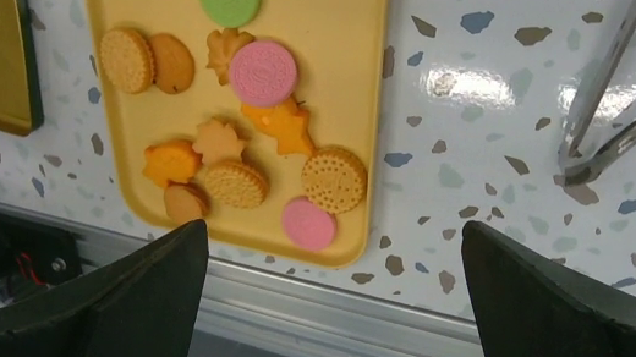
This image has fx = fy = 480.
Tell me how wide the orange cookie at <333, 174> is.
4.6 cm

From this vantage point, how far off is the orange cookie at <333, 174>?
33.7 cm

